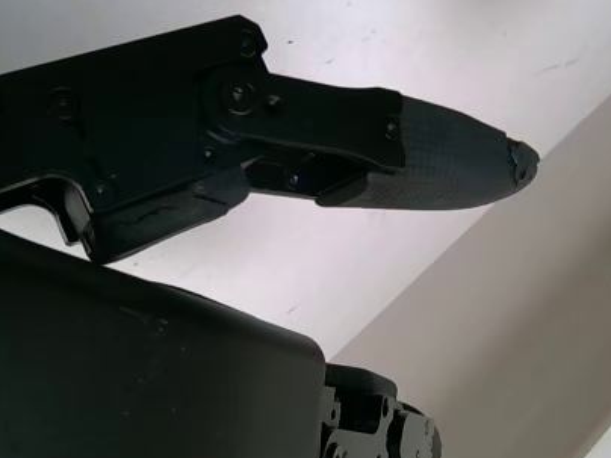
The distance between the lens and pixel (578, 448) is 23.7 inches.
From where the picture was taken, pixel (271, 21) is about 10.8 inches away.
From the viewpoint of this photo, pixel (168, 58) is 3.3 inches away.
